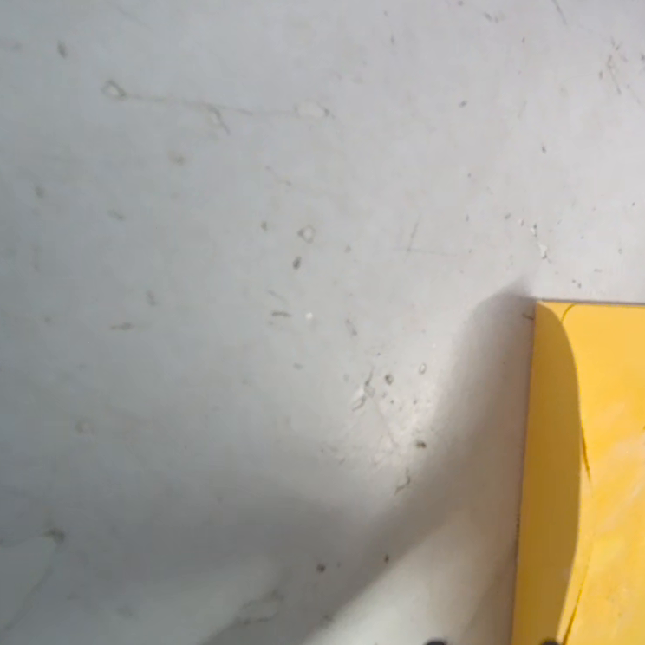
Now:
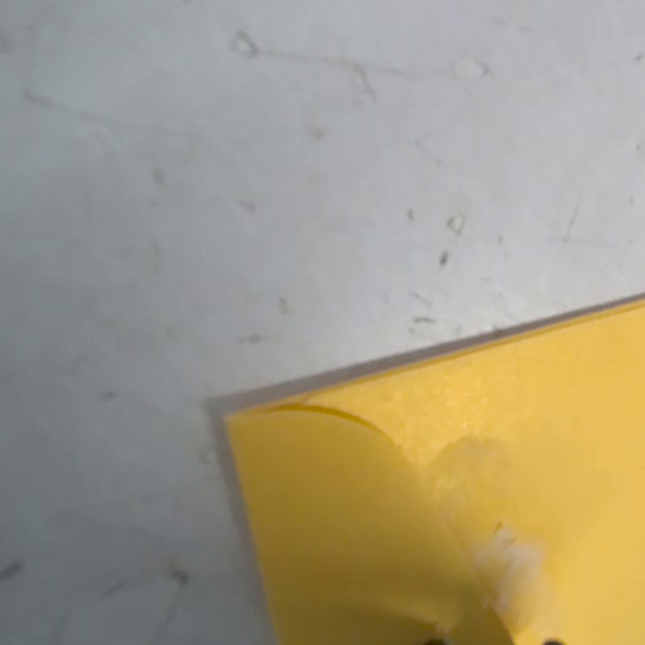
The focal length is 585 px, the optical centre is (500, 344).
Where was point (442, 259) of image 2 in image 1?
[295, 263]
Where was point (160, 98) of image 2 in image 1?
[41, 130]
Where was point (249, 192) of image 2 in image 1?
[119, 204]
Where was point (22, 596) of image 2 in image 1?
out of view
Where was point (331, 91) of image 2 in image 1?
[190, 126]
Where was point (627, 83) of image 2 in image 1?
[454, 123]
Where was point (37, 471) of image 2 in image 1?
out of view
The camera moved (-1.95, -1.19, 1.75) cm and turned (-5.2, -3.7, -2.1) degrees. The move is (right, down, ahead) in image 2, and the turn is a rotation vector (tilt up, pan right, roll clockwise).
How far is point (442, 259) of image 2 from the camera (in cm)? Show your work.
Match in image 1: (295, 263)
Lens distortion: small
With the camera's turn undone = (295, 263) rotated by (5.2, 3.7, 2.1) degrees = (337, 203)
Disparity in x = 337 - 442 = -105 px
Pixels from centre = 337 - 500 = -163 px
Depth = (focal length * move right - pixels from centre * move ahead) / disparity = (585 * (-1.95) - (-163) * 1.75) / (-105) = (-1140.75 - (-285.25)) / (-105) = -855.5 / (-105) = 8.1 cm
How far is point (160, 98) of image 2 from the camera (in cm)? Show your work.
Match in image 1: (41, 130)
Lens distortion: small, but non-square pixels can throw off triangulation
Estimated depth ≈ 6.2 cm
